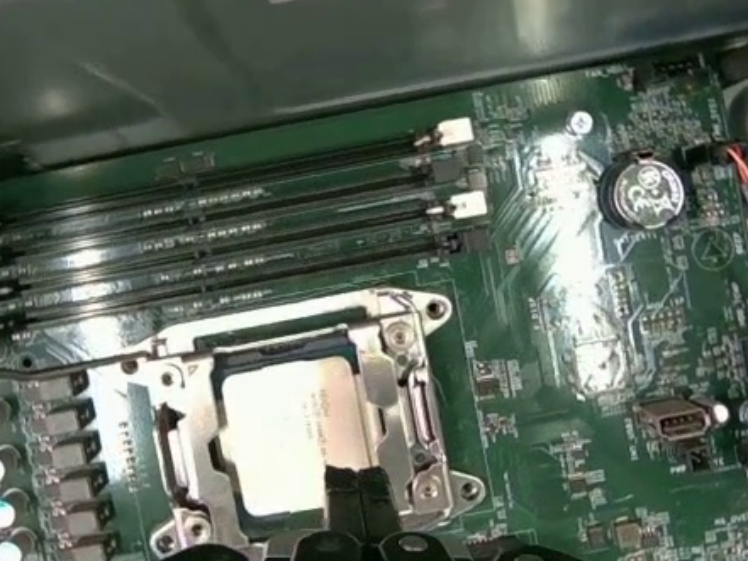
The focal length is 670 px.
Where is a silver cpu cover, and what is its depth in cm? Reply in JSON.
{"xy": [273, 407], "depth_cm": 19.5}
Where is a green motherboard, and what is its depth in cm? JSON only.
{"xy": [601, 361], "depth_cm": 20.0}
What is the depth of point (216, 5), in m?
0.100
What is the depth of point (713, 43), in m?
0.194
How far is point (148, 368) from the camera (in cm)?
20.2
